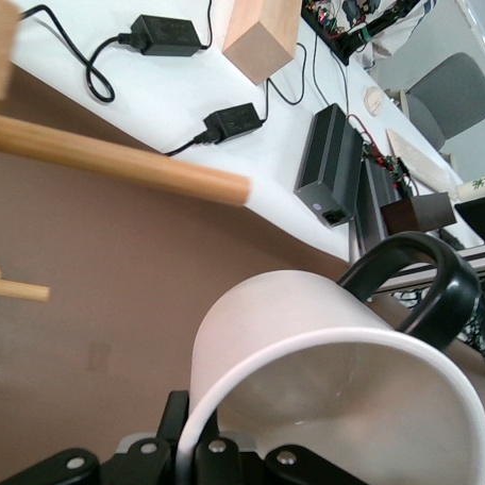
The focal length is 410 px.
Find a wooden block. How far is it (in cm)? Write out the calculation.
Location: (258, 37)
Endpoints: (225, 34), (296, 45)
Apparent span = √((296 − 225)² + (45 − 34)²) = 72 px
Physical span ≈ 12.7 cm
Distance = focal length × physical span ÷ apparent span = 410 × 12.7 ÷ 72 = 72.3 cm
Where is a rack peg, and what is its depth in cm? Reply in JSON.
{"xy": [111, 161], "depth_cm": 11.4}
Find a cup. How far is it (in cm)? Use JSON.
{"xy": [302, 361], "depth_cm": 19.4}
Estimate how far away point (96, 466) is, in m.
0.110
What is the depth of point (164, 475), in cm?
10.9
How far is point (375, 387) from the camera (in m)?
0.174
